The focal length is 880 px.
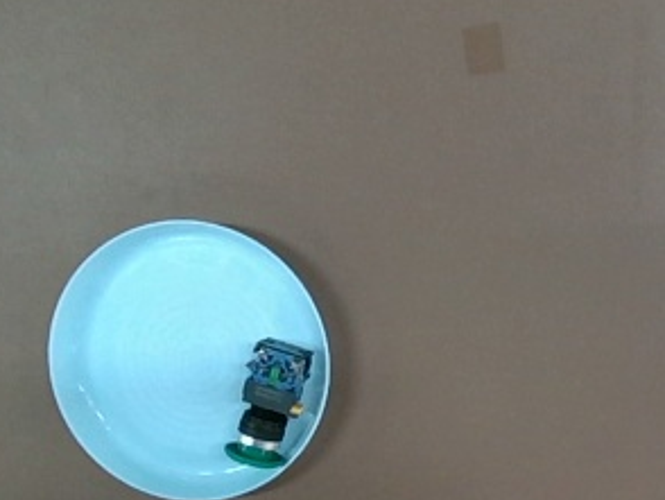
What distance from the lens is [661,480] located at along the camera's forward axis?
0.541 meters

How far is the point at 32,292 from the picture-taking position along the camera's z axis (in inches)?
24.71

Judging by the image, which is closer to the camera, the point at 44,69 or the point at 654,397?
the point at 654,397

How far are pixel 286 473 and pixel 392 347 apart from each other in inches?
4.49

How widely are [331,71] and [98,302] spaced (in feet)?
0.712

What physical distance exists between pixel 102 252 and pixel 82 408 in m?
0.107

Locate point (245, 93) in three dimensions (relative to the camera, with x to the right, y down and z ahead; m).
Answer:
(-0.053, -0.099, 0.590)

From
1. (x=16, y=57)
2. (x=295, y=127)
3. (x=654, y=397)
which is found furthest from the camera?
(x=16, y=57)

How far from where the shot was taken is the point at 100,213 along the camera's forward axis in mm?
615

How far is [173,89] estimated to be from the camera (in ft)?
1.970

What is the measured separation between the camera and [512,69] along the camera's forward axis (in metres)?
0.553

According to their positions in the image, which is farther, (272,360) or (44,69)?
(44,69)

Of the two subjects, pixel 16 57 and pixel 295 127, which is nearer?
pixel 295 127

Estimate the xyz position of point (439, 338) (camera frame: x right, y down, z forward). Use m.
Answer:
(0.071, 0.058, 0.569)

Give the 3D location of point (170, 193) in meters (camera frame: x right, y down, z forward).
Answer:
(-0.103, -0.035, 0.604)

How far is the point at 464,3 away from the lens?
55.8cm

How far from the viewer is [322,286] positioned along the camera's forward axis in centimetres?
58.5

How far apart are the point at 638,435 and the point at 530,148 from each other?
7.86 inches

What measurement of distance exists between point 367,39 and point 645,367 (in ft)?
0.902

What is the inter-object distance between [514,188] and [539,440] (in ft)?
0.542

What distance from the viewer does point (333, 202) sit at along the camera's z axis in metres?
0.581

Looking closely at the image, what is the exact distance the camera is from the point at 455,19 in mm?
559

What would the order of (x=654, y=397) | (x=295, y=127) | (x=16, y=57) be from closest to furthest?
(x=654, y=397) < (x=295, y=127) < (x=16, y=57)
